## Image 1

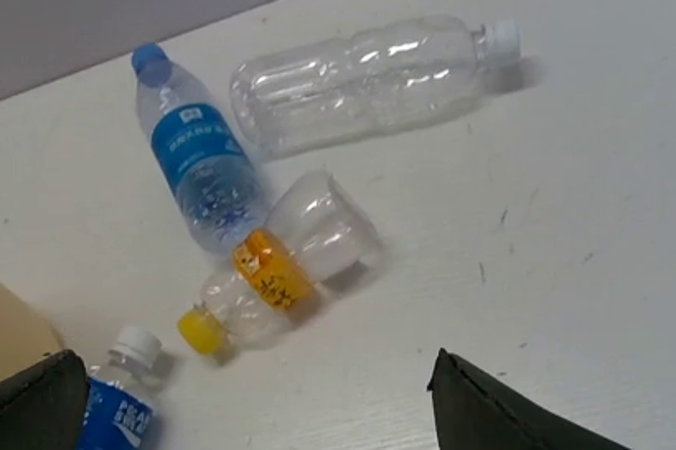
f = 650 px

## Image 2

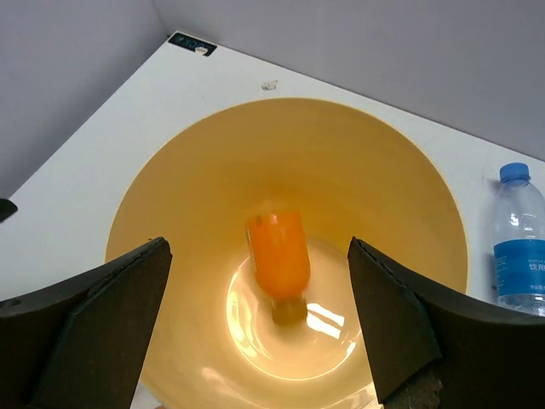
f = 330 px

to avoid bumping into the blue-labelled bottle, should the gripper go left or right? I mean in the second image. left
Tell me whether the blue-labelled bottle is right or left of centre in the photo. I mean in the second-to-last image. left
